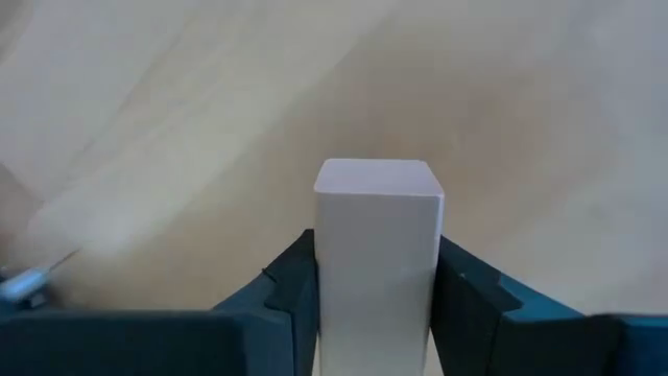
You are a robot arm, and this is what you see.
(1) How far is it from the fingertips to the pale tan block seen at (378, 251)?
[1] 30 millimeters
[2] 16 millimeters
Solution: 1
